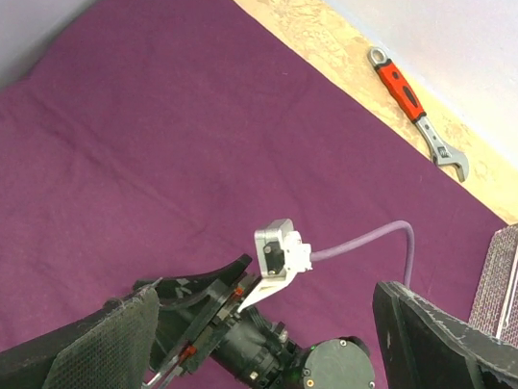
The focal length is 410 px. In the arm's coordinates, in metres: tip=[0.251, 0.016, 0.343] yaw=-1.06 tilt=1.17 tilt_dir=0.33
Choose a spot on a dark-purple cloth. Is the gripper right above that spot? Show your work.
Dark-purple cloth: at (170, 137)
Spot straight below the gripper: (164, 325)
Gap right in the picture ≈ -0.014 m
Gap up in the picture ≈ 0.215 m
Picture right, in the arm's axes = (cos(yaw), sin(yaw)) = (cos(-1.06), sin(-1.06)) = (0.489, -0.872)
Picture up, in the arm's axes = (-sin(yaw), cos(yaw)) = (0.872, 0.489)
Move = gap right · picture right + gap up · picture up = -0.014 · (0.489, -0.872) + 0.215 · (0.872, 0.489) = (0.181, 0.117) m
Goal = tip + move = (0.251, 0.016) + (0.181, 0.117) = (0.432, 0.133) m
Distance to move = √(0.181² + 0.117²) = 0.216 m
Lined up (within 0.02 m)? 0.216 ≥ 0.02, so no
